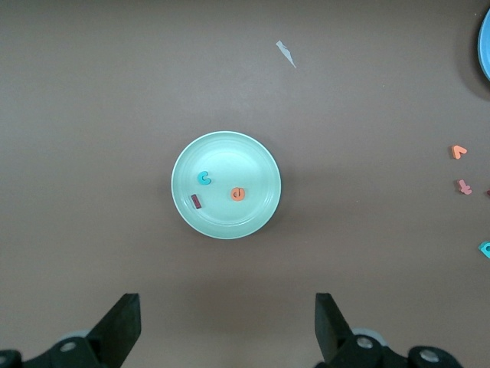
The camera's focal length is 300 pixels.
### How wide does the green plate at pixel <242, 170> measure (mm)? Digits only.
197

